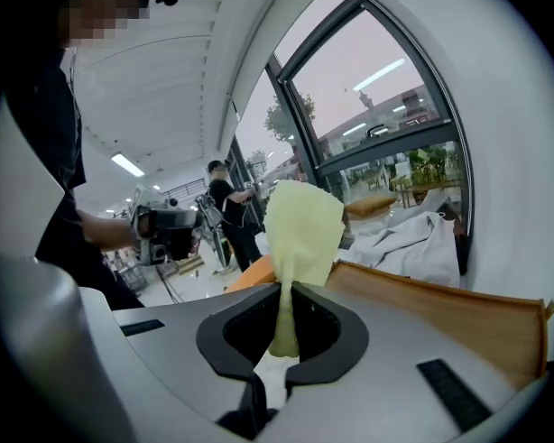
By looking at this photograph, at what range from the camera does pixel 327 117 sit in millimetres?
715

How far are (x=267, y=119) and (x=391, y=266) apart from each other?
5.130ft

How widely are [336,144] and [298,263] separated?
0.920 meters

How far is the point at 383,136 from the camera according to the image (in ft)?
1.582

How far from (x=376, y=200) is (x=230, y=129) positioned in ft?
7.708

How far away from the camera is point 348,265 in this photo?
44.8cm

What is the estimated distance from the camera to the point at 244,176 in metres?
2.311

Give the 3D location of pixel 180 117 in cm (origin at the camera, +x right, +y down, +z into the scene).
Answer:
(-172.0, -178.2, 174.7)

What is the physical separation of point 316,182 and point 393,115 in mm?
647

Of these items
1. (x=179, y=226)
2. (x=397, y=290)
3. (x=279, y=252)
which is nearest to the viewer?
(x=279, y=252)

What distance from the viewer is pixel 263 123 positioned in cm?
127.1

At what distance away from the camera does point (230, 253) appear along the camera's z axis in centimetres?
210.5

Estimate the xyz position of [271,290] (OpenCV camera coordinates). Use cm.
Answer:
(-0.5, 5.1, 9.6)

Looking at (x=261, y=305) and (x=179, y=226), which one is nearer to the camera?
(x=261, y=305)

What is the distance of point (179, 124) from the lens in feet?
6.174

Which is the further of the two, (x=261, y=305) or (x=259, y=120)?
(x=259, y=120)

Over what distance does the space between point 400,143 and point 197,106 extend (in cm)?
278.3

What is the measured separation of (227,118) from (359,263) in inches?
99.80

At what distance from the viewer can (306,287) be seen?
97 mm

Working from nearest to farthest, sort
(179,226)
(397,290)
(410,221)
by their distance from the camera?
(179,226), (397,290), (410,221)

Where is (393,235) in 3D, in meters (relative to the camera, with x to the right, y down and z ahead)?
(0.613, 0.076, 0.578)

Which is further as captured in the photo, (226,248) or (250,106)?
(226,248)

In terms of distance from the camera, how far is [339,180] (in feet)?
3.187
